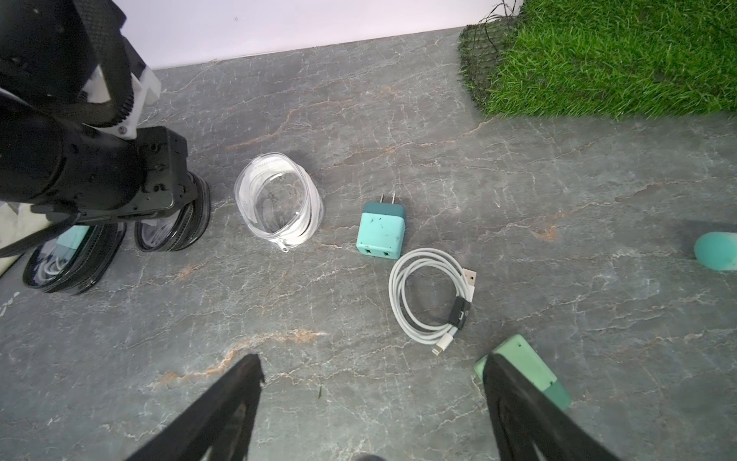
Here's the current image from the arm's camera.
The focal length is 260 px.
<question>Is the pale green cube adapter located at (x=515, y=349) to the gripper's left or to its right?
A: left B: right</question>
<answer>B</answer>
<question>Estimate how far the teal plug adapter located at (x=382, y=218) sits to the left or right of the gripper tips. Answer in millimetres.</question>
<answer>right 10 mm</answer>
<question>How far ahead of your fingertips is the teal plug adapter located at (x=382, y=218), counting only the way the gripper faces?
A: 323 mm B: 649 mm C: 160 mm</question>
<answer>C</answer>
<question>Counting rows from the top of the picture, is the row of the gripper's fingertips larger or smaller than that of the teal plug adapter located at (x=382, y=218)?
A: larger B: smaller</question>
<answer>A</answer>
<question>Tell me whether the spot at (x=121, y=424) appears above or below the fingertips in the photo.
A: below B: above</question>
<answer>A</answer>
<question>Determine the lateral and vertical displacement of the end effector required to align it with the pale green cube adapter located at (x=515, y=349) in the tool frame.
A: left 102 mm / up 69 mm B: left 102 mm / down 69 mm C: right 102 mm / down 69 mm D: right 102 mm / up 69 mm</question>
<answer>C</answer>
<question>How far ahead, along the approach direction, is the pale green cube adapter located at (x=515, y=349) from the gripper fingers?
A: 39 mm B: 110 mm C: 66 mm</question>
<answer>C</answer>
